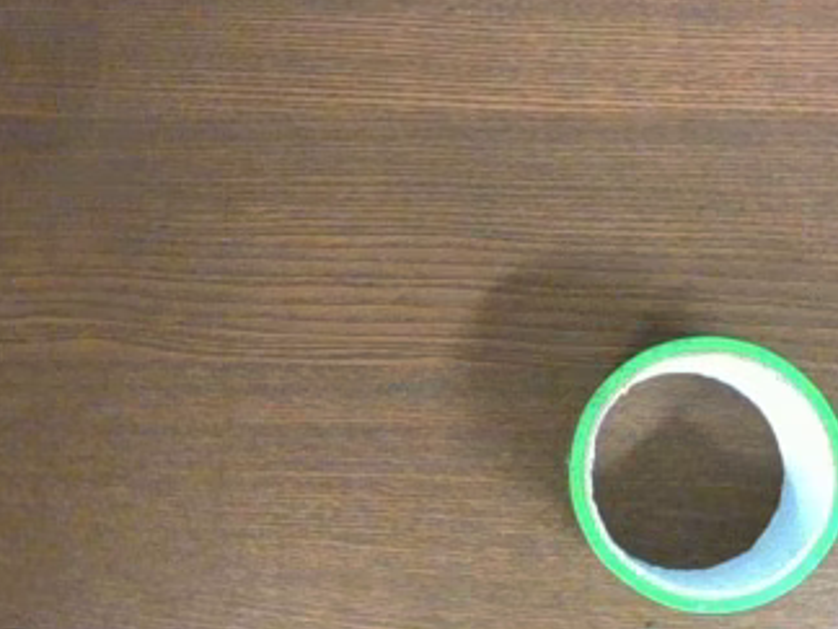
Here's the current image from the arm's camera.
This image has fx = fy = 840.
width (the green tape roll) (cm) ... 8.8
